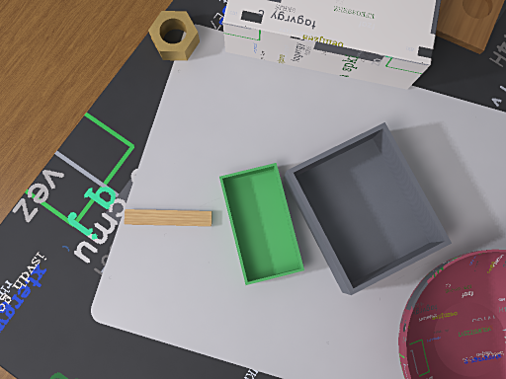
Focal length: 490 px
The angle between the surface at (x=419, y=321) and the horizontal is 34°.
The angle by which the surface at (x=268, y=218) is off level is 0°.
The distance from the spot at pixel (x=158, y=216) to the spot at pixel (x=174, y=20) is 178 mm.
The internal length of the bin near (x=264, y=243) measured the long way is 91 mm.
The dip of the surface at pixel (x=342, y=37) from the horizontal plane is 0°.
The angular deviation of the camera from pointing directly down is 8°.
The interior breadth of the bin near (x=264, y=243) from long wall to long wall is 46 mm.
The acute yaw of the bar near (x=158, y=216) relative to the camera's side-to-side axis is 1°.
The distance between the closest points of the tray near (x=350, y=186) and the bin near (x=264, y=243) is 5 mm.
